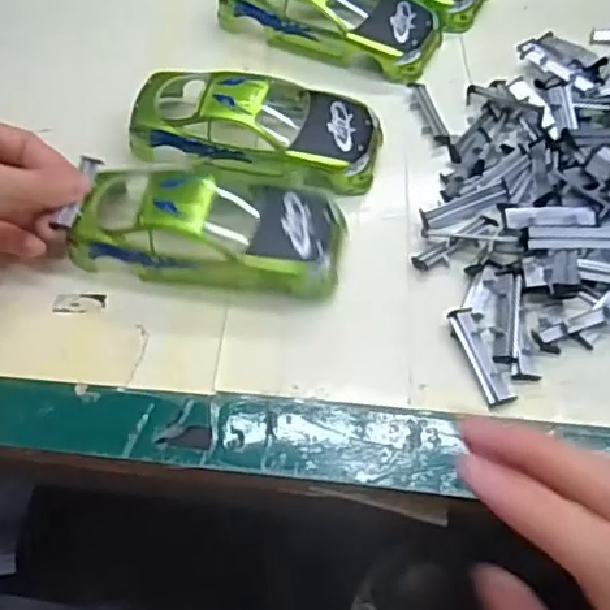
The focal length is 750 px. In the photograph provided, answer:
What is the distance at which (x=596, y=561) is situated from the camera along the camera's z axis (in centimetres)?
20.8

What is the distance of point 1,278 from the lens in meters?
0.357

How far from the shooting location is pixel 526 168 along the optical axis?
36.8 cm

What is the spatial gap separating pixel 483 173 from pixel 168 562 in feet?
3.550

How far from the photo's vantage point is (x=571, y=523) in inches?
8.28

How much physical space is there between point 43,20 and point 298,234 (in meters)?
0.263

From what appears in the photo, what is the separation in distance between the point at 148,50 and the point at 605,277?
0.953ft

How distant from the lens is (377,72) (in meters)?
0.421

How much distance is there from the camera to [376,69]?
0.421 metres

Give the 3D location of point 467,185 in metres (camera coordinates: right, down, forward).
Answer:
(0.077, -0.059, 0.370)

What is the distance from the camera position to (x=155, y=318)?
344 mm

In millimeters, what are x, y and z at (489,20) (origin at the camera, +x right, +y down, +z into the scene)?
(107, -169, 442)

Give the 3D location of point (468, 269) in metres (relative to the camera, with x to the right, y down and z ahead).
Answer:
(0.073, -0.017, 0.349)

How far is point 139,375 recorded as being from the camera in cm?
33.2

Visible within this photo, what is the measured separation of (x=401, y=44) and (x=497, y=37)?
6.3 centimetres

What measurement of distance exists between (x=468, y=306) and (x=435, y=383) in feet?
0.132

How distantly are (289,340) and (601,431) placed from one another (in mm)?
129

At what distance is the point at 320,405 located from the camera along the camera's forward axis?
1.056ft
